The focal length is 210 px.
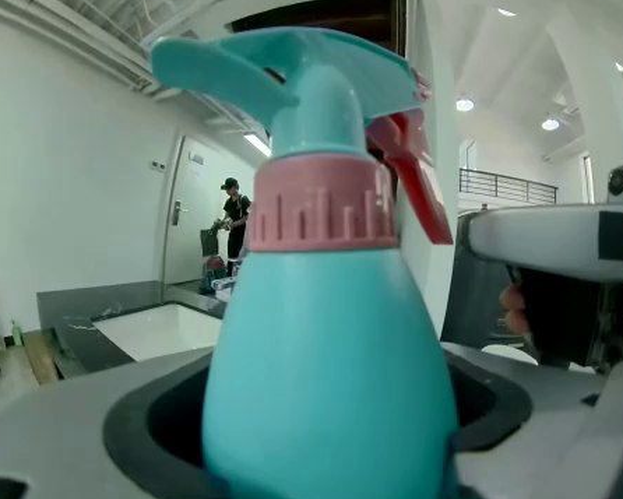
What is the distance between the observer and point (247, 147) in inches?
147.53

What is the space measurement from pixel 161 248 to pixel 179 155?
120.9cm

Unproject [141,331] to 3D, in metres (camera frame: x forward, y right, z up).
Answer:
(0.519, -0.505, -0.243)

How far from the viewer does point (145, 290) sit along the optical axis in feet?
2.311

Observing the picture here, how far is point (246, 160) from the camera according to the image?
378.4 cm

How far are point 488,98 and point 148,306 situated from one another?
271.39 inches

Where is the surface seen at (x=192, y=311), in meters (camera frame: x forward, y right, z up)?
(0.644, -0.396, -0.203)

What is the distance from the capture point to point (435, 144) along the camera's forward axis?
71.8 centimetres

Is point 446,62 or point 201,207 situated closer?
point 446,62

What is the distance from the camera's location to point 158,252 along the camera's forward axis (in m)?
2.388

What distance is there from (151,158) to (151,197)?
45.9 centimetres

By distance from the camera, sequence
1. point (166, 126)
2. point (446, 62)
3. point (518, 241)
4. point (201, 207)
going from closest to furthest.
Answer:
point (518, 241), point (446, 62), point (166, 126), point (201, 207)

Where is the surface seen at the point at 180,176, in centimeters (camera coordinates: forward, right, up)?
(251.9, -175.1, 95.2)

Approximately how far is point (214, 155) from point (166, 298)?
3014 mm

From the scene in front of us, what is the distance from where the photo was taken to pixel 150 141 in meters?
1.985

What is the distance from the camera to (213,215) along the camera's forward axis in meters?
3.215

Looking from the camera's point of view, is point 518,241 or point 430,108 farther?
point 430,108

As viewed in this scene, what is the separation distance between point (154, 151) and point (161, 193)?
51.0cm

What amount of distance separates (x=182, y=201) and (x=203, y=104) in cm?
145.3

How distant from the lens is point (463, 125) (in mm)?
4812

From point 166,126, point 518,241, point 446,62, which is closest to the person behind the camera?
point 518,241

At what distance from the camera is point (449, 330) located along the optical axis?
0.805m
